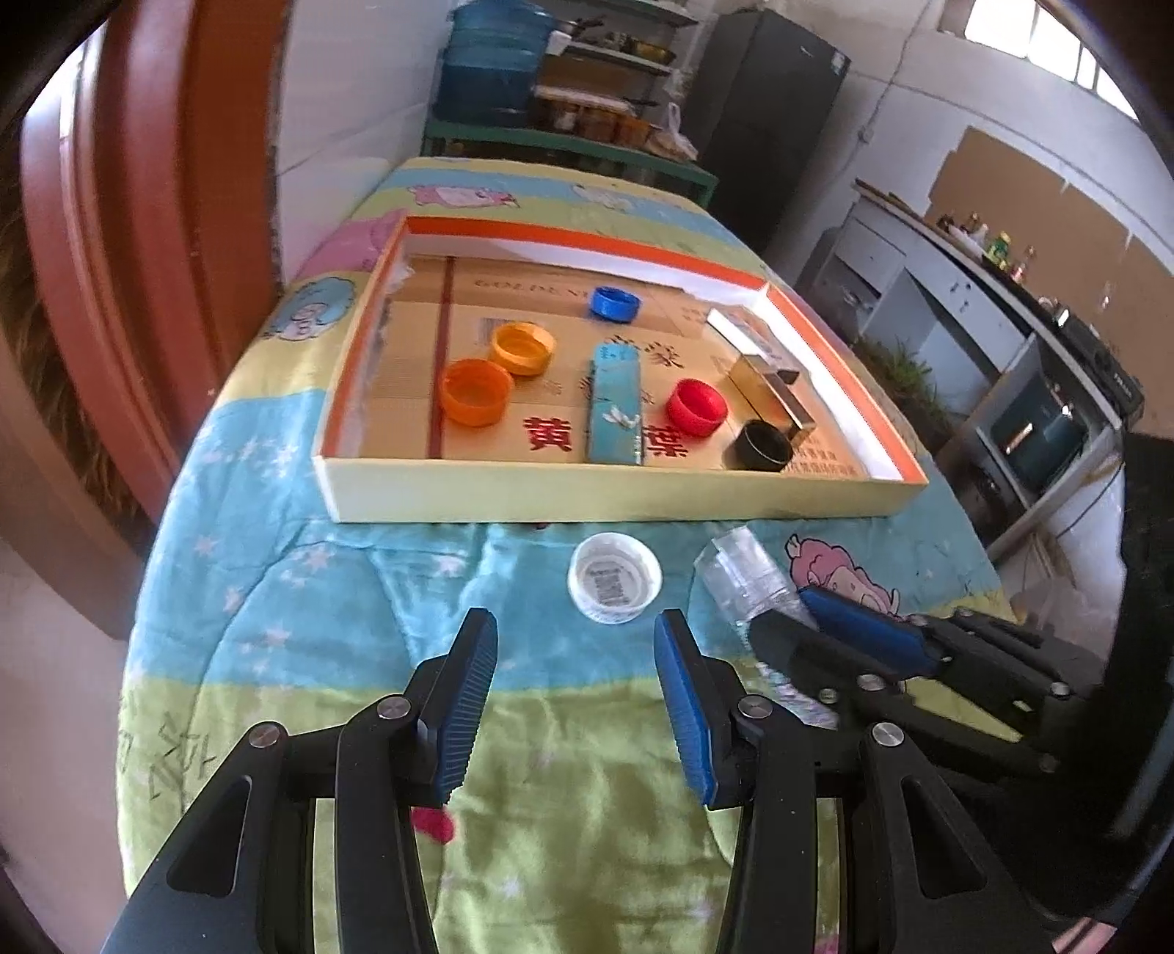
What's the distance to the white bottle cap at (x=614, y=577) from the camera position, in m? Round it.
0.15m
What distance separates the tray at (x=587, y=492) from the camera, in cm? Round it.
15cm
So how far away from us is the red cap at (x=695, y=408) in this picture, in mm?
226mm
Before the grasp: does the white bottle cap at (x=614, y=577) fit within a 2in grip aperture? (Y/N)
Y
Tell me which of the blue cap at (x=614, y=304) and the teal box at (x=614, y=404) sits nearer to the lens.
the teal box
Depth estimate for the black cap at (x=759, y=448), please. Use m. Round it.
0.22m
